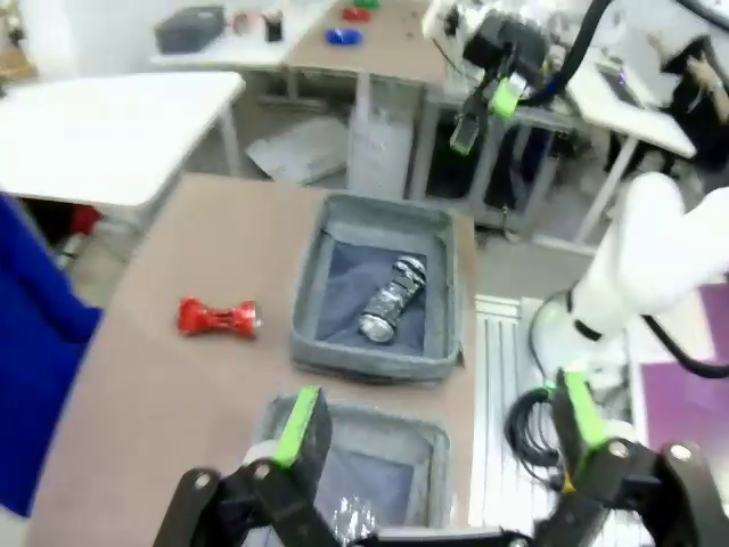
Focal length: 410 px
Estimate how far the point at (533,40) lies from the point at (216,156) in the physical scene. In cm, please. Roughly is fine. 215
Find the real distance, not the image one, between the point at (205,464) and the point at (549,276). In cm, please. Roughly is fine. 174
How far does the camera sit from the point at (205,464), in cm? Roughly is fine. 48
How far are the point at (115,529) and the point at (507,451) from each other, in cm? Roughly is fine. 63
